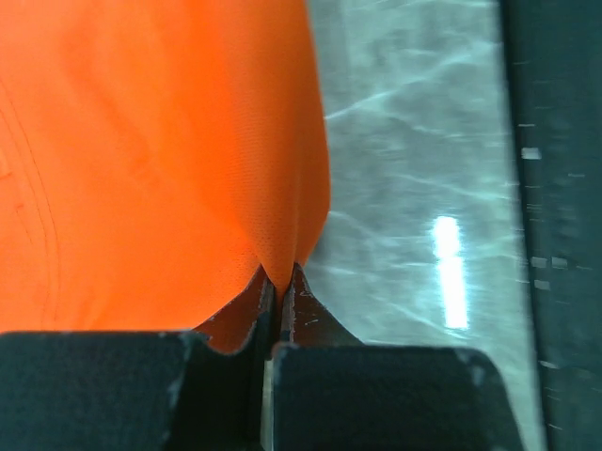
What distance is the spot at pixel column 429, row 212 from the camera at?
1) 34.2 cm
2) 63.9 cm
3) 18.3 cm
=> 3
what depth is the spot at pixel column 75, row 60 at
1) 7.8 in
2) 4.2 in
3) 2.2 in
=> 1
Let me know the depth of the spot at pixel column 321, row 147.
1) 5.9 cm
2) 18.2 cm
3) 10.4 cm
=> 2
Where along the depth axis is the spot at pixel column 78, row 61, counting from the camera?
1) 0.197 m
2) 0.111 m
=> 1
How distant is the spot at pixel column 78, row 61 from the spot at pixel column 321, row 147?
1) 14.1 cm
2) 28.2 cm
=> 1
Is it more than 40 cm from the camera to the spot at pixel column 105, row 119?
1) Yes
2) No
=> 2
